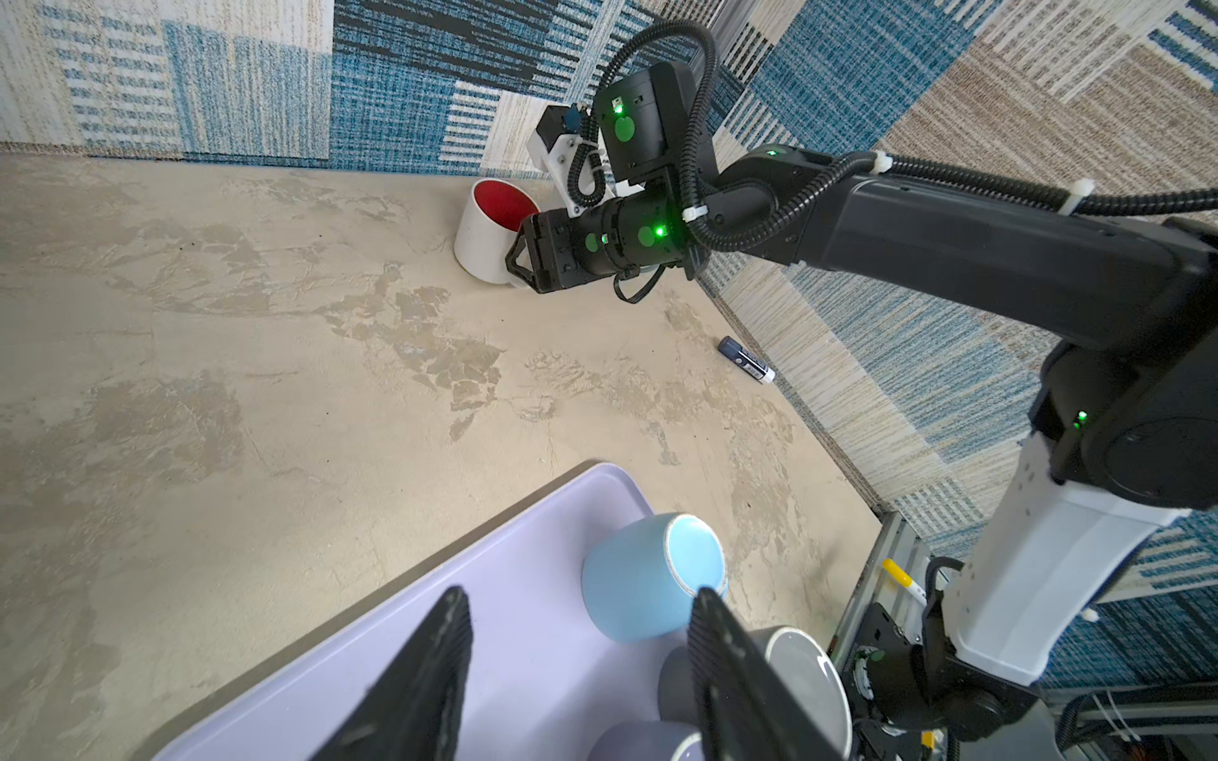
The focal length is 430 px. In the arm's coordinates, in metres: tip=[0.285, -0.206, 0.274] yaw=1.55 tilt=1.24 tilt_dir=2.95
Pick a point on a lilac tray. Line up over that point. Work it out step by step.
Lilac tray: pixel (560, 683)
Going straight down, the gripper lands at: (396, 722)
Offset right in the picture ≈ 0.112 m
Offset up in the picture ≈ 0.023 m
Picture right, in the arm's axes = (cos(yaw), sin(yaw)) = (cos(1.55), sin(1.55)) = (0.021, 1.000)
Picture up, in the arm's axes = (-sin(yaw), cos(yaw)) = (-1.000, 0.021)
Move = offset right · picture right + offset up · picture up = 0.112 · (0.021, 1.000) + 0.023 · (-1.000, 0.021) = (-0.021, 0.112) m
Goal = tip + move = (0.285, -0.206) + (-0.021, 0.112) = (0.264, -0.094) m
Length of the move = √((-0.021)² + 0.112²) = 0.114 m
Lined up before moving (within 0.02 m)? 0.114 ≥ 0.02, so no
